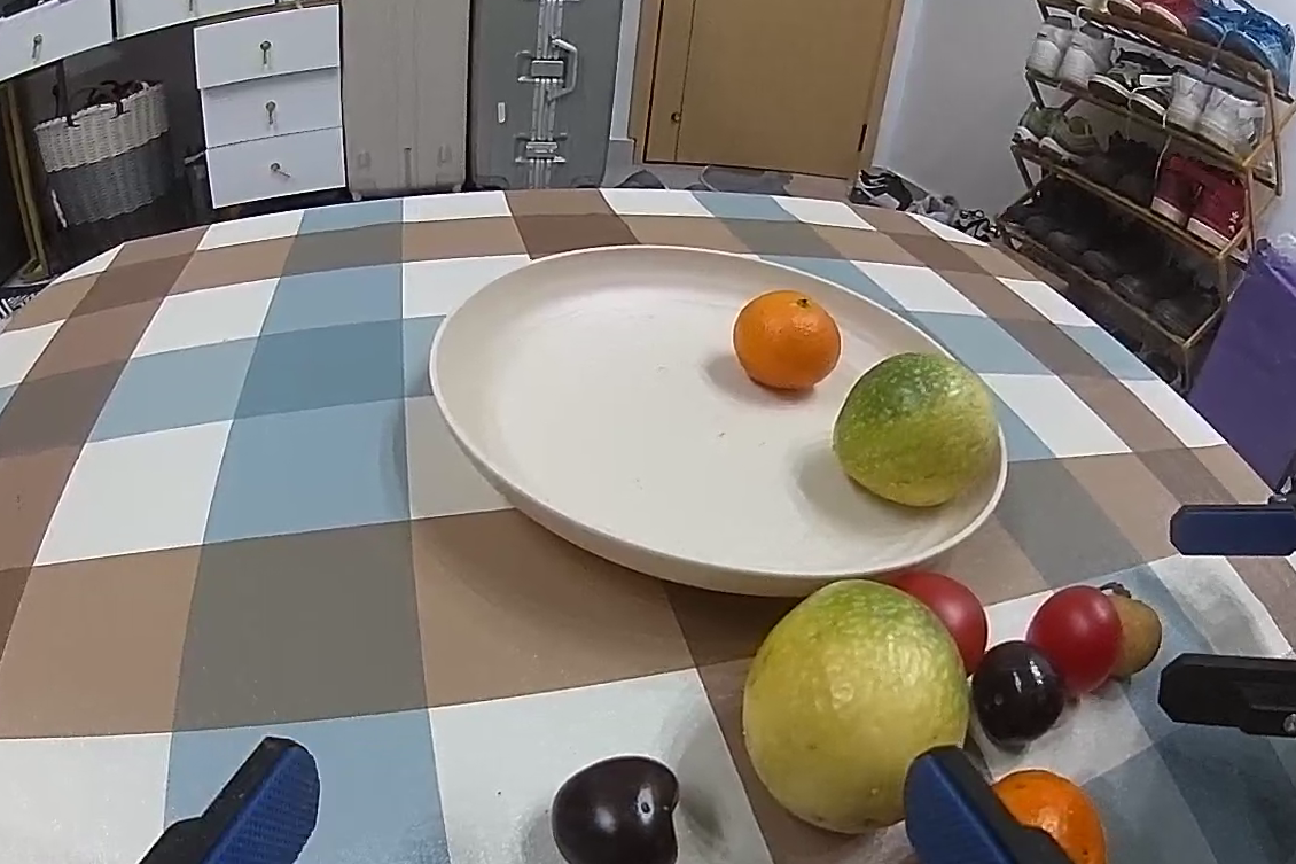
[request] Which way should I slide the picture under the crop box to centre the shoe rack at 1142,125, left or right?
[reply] left
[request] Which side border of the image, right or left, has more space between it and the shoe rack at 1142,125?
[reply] left
